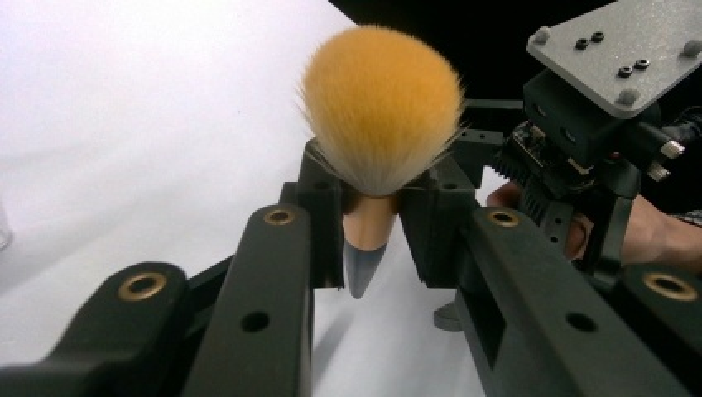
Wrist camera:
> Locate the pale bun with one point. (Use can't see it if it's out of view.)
can't see it
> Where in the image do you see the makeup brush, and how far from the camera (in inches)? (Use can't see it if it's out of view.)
379,133, 3.1 inches
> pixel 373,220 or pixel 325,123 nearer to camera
pixel 325,123
